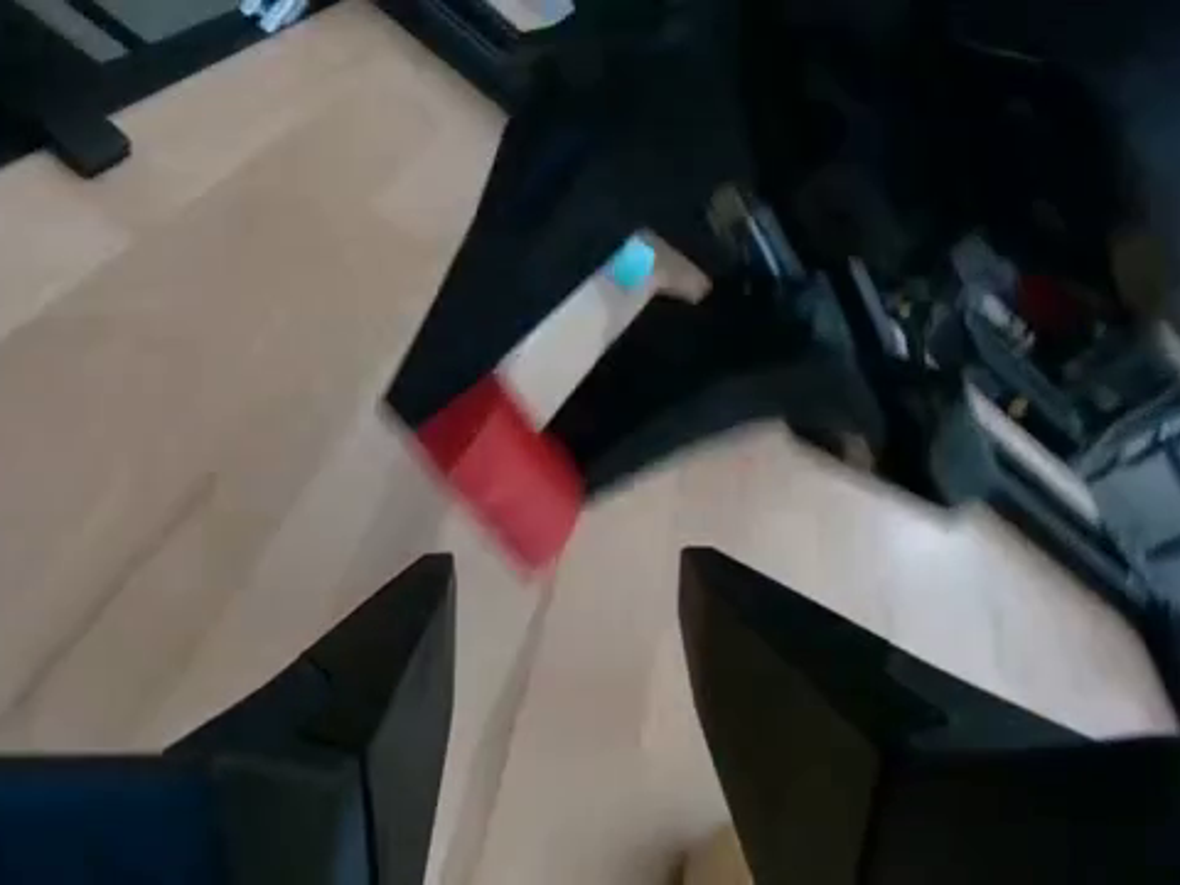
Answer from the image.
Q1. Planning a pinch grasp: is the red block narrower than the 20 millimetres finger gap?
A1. No

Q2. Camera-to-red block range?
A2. 143 millimetres

